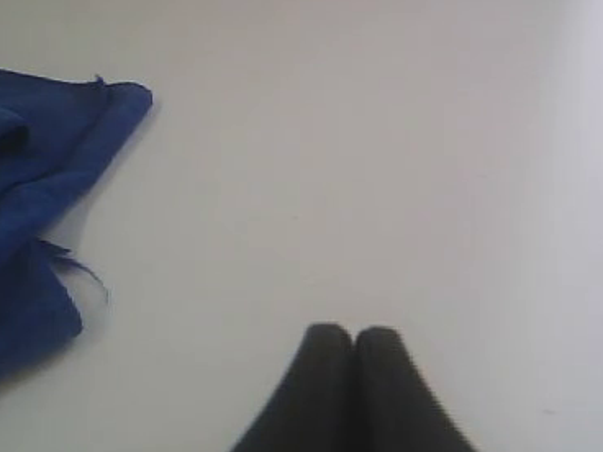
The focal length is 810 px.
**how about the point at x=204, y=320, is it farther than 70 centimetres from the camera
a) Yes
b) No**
b

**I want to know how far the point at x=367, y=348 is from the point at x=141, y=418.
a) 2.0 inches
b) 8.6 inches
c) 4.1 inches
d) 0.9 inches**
b

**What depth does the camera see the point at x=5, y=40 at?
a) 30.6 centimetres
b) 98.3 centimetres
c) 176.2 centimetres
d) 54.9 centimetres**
d

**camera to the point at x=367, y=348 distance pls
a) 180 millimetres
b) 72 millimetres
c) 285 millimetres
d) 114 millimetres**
d

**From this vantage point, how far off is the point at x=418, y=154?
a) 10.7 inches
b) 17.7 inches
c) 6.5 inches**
b

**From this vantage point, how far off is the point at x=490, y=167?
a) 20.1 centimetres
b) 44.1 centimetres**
b

